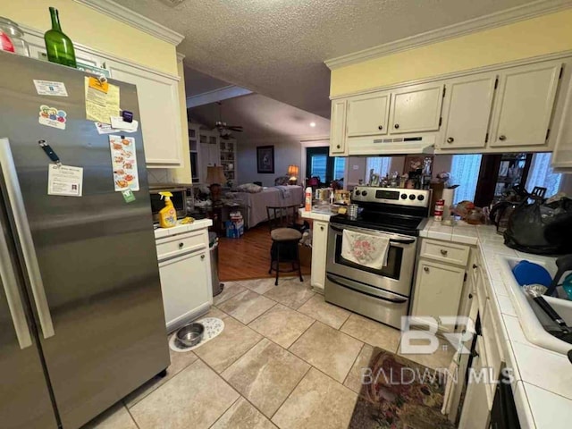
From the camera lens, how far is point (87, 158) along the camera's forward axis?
1082mm

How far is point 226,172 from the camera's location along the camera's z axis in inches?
337

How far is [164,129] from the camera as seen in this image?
1877 millimetres

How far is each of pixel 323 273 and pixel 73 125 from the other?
2.22m

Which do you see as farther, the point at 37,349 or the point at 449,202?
the point at 449,202

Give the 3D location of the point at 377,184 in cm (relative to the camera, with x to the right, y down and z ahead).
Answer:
(96, -32, 242)

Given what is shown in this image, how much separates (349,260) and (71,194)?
1.98 meters

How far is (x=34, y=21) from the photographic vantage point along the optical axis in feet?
4.25

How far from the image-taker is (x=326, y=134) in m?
6.82

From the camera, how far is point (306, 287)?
2.73 metres

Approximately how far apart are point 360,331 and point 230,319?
3.87 ft

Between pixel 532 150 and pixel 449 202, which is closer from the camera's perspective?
pixel 532 150

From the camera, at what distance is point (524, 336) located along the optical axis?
2.13ft

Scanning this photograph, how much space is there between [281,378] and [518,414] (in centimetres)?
137

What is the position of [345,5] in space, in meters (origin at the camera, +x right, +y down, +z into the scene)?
(0.39, -1.38, 1.52)

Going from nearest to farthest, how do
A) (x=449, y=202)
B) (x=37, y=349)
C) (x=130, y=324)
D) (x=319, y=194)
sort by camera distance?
1. (x=37, y=349)
2. (x=130, y=324)
3. (x=449, y=202)
4. (x=319, y=194)

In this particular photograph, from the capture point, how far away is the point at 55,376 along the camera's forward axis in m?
1.07

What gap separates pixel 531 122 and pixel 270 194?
4.57 meters

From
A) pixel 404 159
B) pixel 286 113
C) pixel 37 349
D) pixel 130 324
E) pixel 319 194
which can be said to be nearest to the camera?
pixel 37 349

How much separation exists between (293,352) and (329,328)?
0.42 meters

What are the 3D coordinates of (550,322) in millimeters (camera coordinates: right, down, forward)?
(864, 351, 750)

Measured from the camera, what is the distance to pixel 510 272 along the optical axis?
1.04 metres

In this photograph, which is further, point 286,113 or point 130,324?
point 286,113
